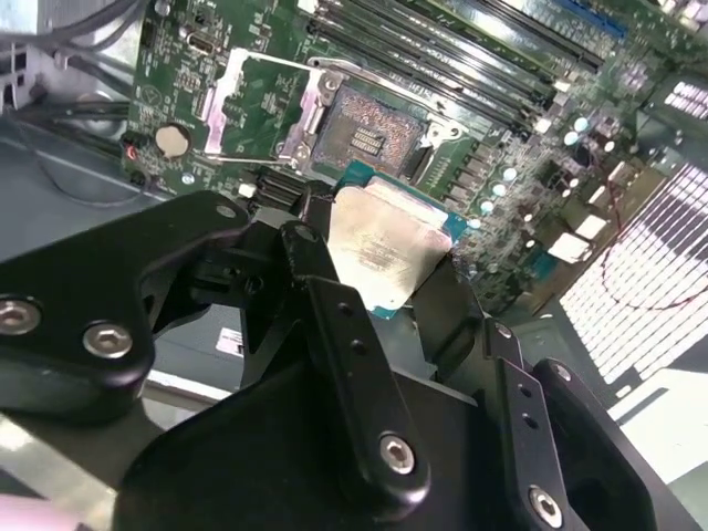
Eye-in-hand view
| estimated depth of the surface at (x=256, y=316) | 0.108 m |
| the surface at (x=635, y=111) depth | 0.266 m |
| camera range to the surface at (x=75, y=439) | 0.056 m |
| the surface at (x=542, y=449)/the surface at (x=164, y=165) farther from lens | The surface at (x=164, y=165) |
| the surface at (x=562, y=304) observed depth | 0.299 m |
